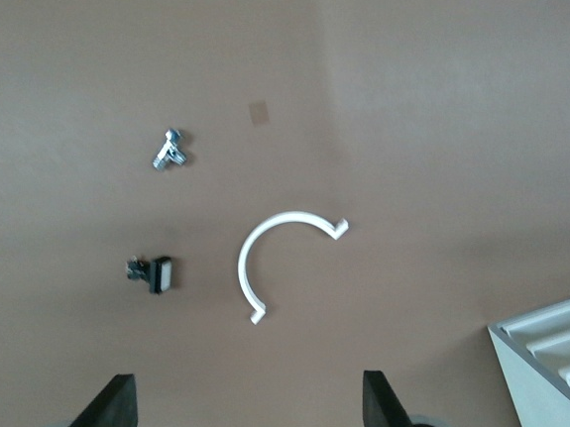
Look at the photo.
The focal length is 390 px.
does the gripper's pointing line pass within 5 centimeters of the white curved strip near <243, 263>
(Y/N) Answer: Y
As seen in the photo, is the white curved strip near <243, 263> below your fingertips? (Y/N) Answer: N
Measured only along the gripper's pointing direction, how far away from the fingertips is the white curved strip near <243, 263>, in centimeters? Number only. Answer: 38.8
